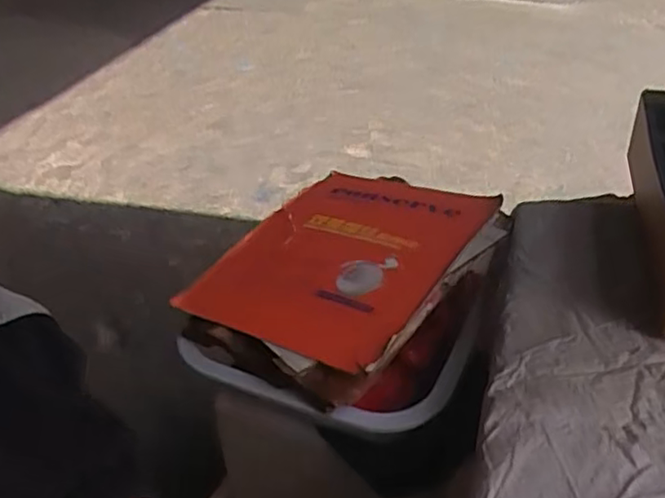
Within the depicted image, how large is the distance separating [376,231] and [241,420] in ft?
0.839

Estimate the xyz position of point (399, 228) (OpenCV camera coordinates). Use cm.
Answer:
(7.4, -2.3, 70.8)

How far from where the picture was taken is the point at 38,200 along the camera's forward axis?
1826 millimetres

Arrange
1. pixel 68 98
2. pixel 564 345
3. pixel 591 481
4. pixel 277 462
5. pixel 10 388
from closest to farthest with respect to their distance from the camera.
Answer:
pixel 10 388 < pixel 591 481 < pixel 564 345 < pixel 277 462 < pixel 68 98

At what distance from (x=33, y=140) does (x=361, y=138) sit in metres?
1.090

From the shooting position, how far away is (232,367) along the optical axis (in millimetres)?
628

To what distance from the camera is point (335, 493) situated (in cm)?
64.2

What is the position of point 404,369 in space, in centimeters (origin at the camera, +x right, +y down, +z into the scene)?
(7.4, 12.4, 66.1)

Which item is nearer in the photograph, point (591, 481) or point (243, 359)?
point (591, 481)

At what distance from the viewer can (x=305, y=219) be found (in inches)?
30.07

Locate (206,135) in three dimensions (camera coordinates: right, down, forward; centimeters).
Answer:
(-42.6, -38.2, 213.7)

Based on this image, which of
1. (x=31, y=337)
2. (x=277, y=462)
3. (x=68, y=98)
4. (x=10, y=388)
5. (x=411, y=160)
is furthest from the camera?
(x=68, y=98)

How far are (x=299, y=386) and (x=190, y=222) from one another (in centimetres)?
119.8

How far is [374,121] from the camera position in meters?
2.150

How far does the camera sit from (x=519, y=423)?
469mm

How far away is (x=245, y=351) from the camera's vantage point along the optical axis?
61.2 centimetres

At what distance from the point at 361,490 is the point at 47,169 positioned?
67.37 inches

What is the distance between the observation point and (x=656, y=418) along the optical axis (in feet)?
1.509

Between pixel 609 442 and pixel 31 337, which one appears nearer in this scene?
pixel 31 337

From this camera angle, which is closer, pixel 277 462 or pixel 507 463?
pixel 507 463

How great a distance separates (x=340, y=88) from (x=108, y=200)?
1.022m

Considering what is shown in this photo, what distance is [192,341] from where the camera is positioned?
64.8 cm

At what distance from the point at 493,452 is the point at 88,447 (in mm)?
280
